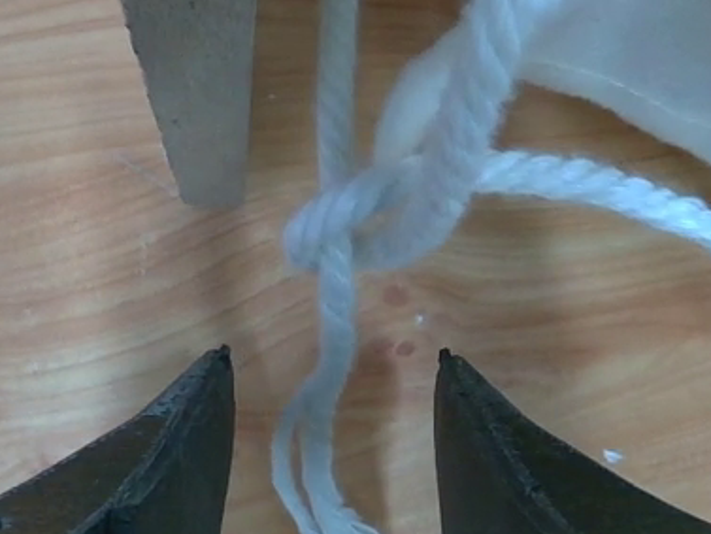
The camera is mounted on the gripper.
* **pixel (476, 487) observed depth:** 104 millimetres
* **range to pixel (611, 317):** 179 millimetres
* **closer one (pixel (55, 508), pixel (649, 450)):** pixel (55, 508)
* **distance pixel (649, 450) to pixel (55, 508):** 136 millimetres
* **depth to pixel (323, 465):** 166 millimetres
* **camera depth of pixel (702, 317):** 182 millimetres
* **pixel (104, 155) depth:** 168 millimetres
